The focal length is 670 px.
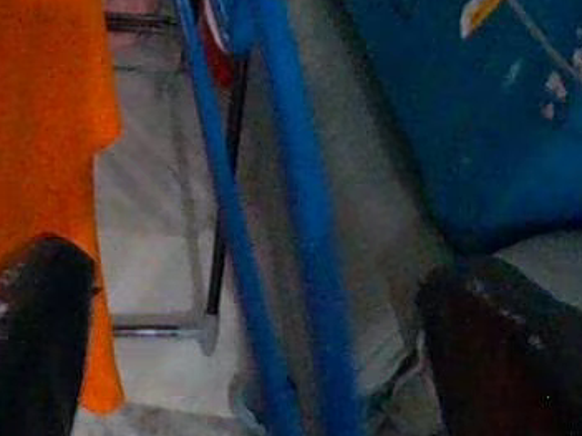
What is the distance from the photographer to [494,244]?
19.36 inches

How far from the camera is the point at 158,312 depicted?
0.918 metres

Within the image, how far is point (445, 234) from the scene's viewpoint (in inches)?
20.88

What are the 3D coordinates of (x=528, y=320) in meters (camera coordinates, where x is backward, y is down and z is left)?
(-0.080, 0.012, -0.027)

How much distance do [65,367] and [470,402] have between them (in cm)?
5.0

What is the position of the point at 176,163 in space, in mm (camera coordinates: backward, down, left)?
(-1125, -90, 193)

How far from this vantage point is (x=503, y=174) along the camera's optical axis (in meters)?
0.464

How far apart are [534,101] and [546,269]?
10.3 centimetres

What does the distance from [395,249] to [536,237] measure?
0.397ft

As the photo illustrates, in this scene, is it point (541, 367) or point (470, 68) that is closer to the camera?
point (541, 367)

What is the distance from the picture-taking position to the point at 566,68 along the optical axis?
414mm

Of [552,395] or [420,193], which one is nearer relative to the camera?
[552,395]

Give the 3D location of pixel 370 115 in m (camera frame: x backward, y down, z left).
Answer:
(-0.650, -0.095, -0.073)

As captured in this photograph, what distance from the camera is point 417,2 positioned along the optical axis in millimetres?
584

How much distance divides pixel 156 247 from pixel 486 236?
2.016ft

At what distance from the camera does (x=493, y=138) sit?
1.554 feet

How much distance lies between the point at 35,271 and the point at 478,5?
46.8cm

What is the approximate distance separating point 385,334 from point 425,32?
24.4 centimetres

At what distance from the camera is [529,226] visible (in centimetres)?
47.2

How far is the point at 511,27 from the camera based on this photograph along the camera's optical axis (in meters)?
0.460
